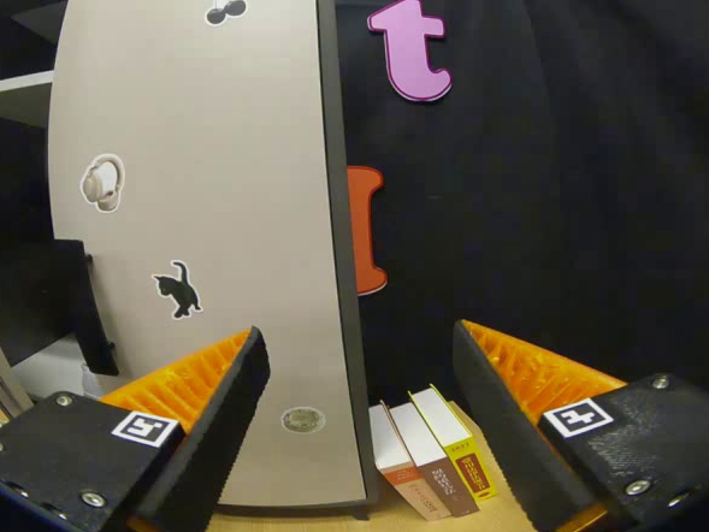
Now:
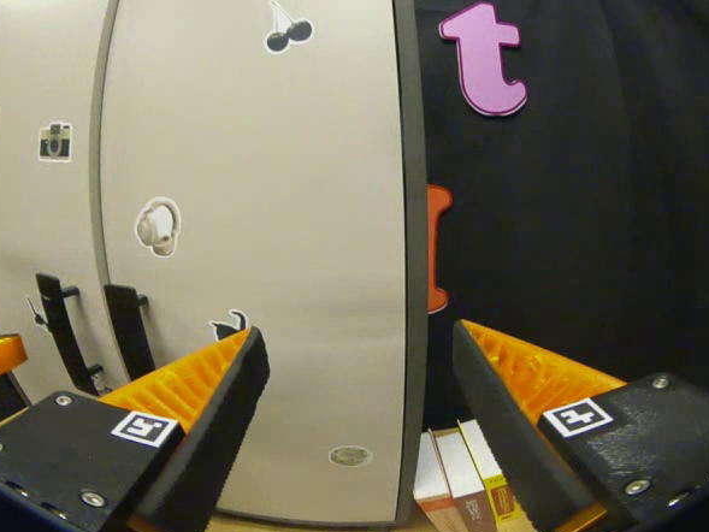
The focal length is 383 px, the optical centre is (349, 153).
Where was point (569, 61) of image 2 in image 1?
[492, 51]
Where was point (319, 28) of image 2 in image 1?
[253, 6]
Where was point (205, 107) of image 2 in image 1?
[151, 76]
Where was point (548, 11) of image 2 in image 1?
[472, 5]
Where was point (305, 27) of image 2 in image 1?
[240, 4]
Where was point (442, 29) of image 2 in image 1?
[370, 22]
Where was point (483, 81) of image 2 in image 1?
[409, 69]
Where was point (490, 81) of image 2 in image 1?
[416, 69]
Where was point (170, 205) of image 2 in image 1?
[114, 160]
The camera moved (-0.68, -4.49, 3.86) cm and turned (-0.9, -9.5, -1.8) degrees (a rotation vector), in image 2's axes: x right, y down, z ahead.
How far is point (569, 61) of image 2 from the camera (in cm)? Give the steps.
Same point in image 1: (492, 51)
Lens distortion: too large to triangulate
Depth ≈ 75.1 cm
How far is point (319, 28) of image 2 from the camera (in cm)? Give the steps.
Same point in image 1: (253, 6)
Lens distortion: too large to triangulate
Depth ≈ 28.5 cm
